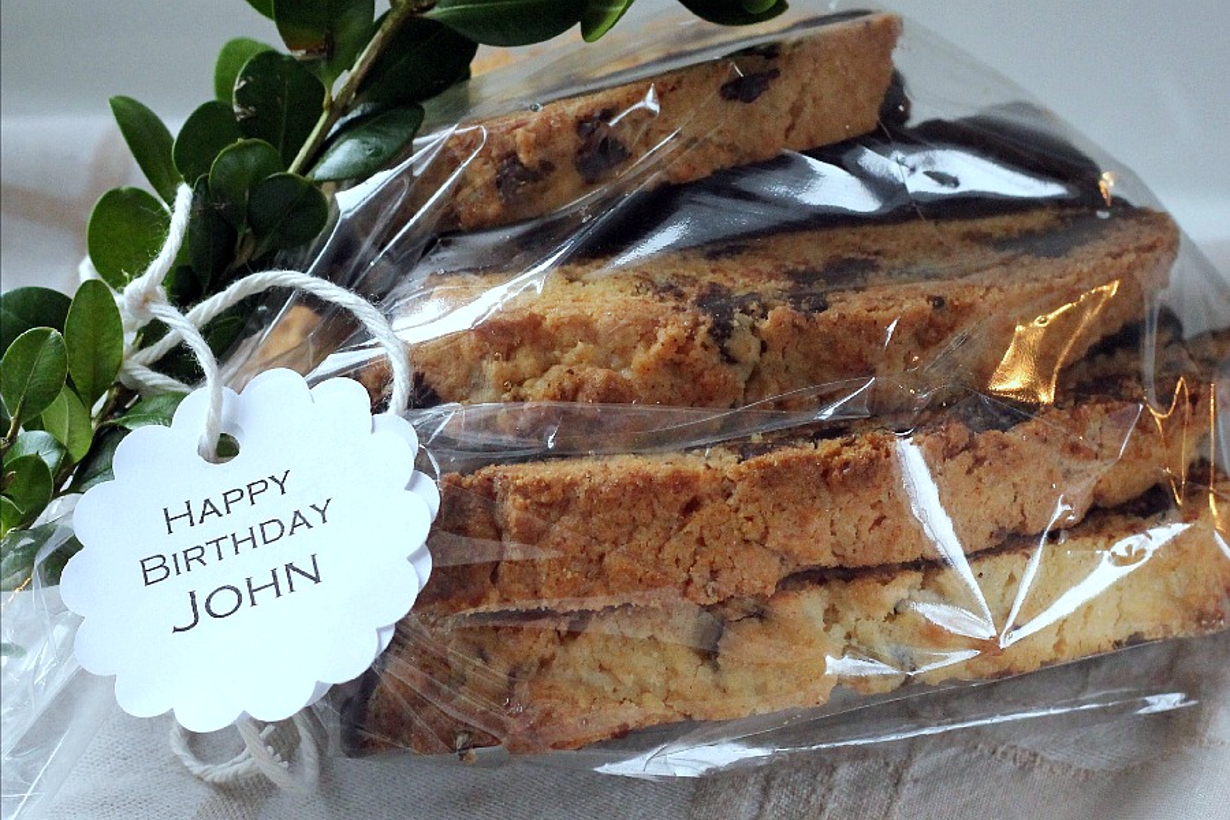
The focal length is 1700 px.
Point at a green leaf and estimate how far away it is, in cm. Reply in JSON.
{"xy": [93, 340], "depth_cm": 23.3}
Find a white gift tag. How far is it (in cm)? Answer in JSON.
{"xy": [252, 554], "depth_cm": 21.7}
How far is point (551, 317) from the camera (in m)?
0.234
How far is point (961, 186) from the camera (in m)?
0.262
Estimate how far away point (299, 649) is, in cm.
21.2
